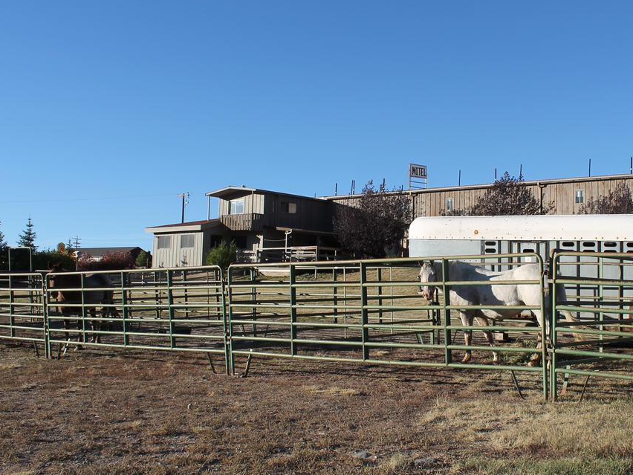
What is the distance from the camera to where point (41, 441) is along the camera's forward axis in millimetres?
6069

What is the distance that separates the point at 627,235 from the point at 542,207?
90.3 feet

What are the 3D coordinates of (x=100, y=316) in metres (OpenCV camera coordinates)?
(-4.54, 1.67, 14.33)

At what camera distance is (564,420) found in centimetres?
587

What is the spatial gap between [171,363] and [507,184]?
99.5ft

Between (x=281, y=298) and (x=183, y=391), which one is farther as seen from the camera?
(x=281, y=298)

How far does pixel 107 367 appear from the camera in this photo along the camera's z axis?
1063cm

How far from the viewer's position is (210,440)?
574cm

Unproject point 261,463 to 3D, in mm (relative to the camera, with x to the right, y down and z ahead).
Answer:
(-410, 1701, 4970)

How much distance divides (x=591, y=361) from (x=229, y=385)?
14.8 ft

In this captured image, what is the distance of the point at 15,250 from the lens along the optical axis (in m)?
39.1

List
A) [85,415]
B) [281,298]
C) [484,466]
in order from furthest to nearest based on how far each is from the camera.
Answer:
[281,298] → [85,415] → [484,466]

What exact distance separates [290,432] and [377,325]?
2.77 metres

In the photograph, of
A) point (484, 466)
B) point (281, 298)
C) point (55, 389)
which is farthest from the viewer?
point (281, 298)

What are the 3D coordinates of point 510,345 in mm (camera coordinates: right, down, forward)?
(3261, 1820, 10742)

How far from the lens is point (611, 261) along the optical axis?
12786mm

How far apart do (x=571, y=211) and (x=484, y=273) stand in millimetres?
31487

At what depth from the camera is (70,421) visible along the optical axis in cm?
682

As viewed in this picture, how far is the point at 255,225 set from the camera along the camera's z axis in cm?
4355

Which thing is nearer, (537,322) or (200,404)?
(200,404)

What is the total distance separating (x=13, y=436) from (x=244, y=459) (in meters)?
2.48

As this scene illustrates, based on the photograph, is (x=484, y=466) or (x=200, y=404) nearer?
(x=484, y=466)

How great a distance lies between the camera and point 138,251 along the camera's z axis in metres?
64.1
